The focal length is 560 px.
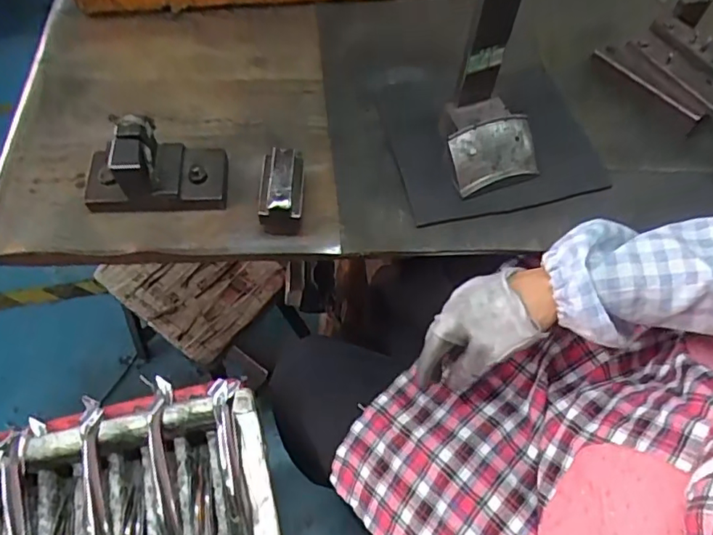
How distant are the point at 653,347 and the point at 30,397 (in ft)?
3.97

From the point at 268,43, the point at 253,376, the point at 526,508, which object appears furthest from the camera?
the point at 253,376

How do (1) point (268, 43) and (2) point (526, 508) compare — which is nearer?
(2) point (526, 508)

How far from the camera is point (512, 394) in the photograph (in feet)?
1.73

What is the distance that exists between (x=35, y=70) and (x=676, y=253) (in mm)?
685

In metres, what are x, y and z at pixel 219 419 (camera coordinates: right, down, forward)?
(-0.141, 0.156, 0.576)

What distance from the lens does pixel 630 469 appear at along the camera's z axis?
1.294 ft

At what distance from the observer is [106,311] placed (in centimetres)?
117.6

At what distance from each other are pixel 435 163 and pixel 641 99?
0.25 m

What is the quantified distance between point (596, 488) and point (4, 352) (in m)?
1.18

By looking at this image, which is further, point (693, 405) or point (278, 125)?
point (278, 125)

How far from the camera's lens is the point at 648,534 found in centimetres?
36.1

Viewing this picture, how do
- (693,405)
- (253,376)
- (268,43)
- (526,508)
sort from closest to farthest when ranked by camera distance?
(693,405) → (526,508) → (268,43) → (253,376)

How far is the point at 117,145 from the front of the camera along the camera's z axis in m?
0.51

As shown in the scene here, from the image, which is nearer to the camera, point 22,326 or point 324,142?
point 324,142

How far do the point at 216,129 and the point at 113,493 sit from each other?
38.9 cm

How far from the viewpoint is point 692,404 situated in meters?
0.40

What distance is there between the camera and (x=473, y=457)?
48.7 cm

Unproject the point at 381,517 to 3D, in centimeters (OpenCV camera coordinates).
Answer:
(2.3, 22.5, 50.4)

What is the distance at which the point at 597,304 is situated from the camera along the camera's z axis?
41.0 centimetres

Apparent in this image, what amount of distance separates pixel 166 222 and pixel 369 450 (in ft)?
0.96

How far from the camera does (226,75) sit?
0.65 metres

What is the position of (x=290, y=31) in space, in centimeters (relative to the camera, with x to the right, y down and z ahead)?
(-8.1, -29.0, 68.9)
